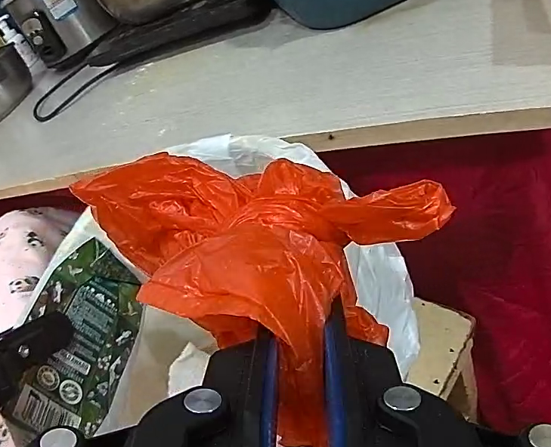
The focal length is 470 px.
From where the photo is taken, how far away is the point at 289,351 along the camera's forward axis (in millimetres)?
98

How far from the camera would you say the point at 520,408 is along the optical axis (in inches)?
21.77

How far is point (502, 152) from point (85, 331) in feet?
1.17

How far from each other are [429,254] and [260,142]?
10.47 inches

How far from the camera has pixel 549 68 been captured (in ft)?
0.83

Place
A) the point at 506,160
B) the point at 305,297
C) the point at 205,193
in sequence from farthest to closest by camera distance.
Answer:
1. the point at 506,160
2. the point at 205,193
3. the point at 305,297

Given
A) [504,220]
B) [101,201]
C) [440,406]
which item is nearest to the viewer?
[440,406]

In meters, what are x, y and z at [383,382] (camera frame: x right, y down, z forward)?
(0.020, 0.031, 0.085)

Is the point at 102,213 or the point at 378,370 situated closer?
the point at 378,370

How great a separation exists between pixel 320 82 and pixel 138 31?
1.092 feet

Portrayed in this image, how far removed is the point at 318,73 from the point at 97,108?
0.32 metres

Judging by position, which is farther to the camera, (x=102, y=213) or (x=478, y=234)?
(x=478, y=234)

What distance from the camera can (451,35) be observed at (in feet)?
1.07

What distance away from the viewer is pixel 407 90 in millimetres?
299

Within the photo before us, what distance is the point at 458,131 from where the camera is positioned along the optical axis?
267mm

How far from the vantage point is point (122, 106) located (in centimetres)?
51.3

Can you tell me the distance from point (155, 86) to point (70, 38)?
0.36m

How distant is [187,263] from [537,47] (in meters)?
0.29

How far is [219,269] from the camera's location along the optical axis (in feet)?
0.35

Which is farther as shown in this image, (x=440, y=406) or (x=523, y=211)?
(x=523, y=211)

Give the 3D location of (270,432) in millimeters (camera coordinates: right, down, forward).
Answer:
(-1, 36, 75)

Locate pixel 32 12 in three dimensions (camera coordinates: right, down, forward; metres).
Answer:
(-0.437, -0.365, 0.690)

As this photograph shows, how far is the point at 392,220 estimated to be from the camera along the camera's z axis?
128 mm
